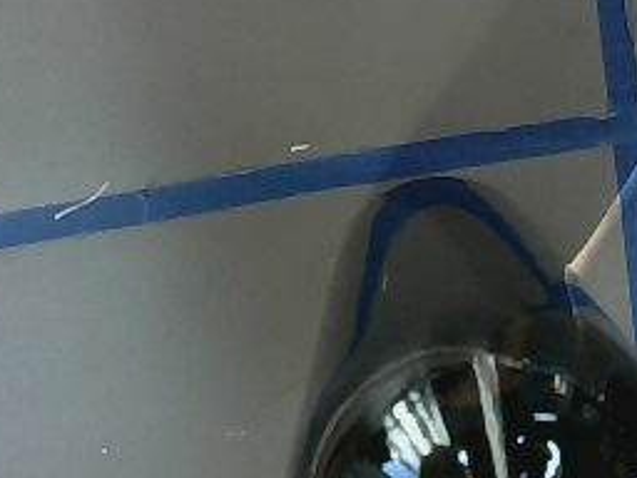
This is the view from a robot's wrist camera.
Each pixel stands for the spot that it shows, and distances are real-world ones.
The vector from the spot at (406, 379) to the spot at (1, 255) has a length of 0.184 m.
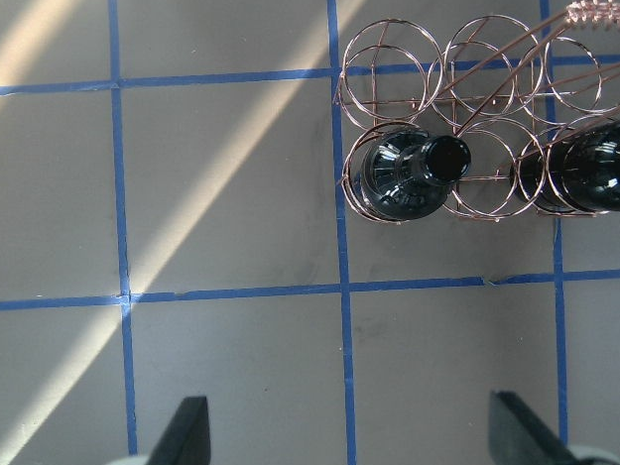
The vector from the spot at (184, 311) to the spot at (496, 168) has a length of 0.381 m.
